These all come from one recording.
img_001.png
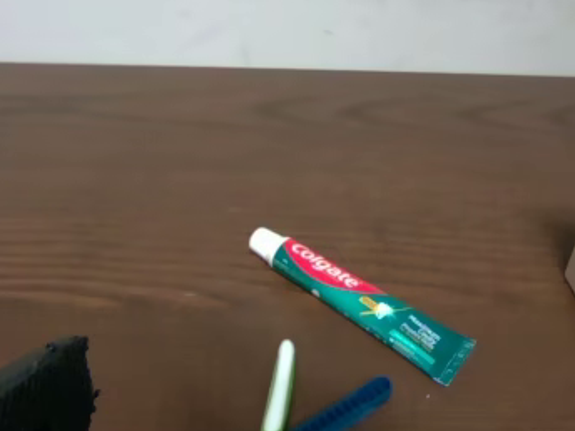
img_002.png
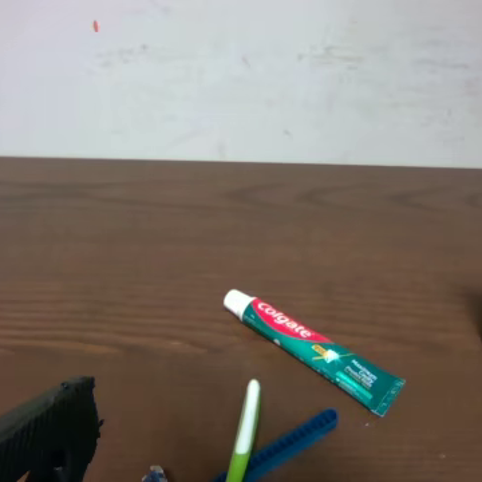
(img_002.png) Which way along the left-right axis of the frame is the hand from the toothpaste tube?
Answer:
Left.
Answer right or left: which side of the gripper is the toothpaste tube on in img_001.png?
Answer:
Right.
